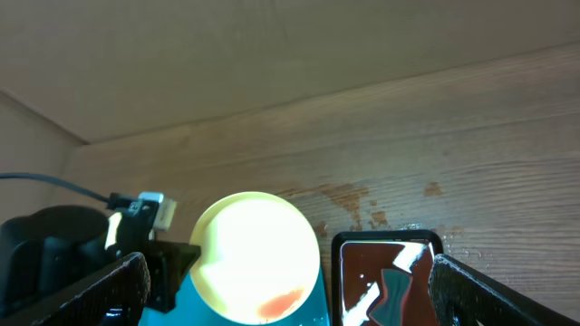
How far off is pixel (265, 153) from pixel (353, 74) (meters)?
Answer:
They're about 0.291 m apart.
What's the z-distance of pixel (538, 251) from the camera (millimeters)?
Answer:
The camera is 464 mm from pixel (538, 251).
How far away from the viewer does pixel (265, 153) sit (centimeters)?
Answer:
It's roughly 74.6 cm from the lens.
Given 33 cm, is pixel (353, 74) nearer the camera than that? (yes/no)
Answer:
no
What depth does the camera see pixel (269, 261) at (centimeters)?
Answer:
Roughly 42.0 cm from the viewpoint.
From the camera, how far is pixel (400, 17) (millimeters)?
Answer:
Looks like 580 mm.
